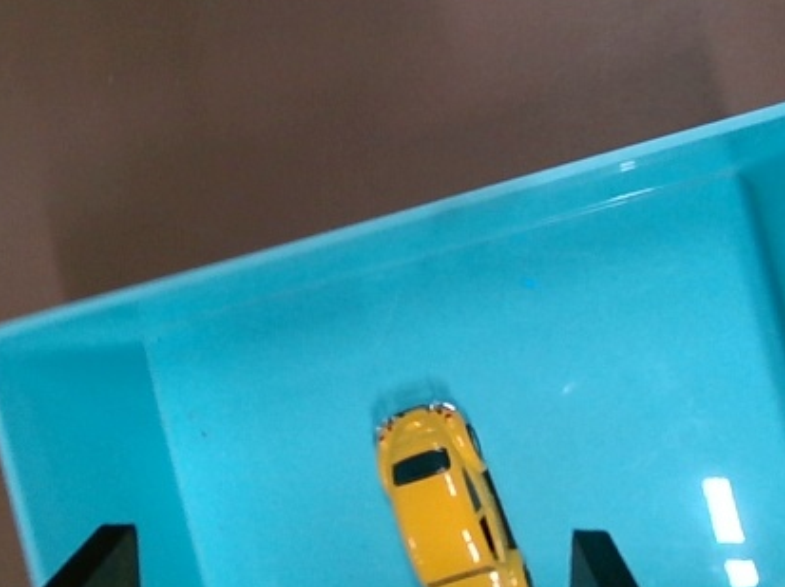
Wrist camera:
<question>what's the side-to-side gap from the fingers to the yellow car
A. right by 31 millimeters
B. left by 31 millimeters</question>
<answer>A. right by 31 millimeters</answer>
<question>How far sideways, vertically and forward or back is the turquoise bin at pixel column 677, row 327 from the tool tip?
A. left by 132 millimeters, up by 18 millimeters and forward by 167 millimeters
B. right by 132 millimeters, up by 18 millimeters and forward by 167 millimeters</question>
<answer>B. right by 132 millimeters, up by 18 millimeters and forward by 167 millimeters</answer>
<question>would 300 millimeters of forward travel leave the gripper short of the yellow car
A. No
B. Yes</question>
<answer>A. No</answer>
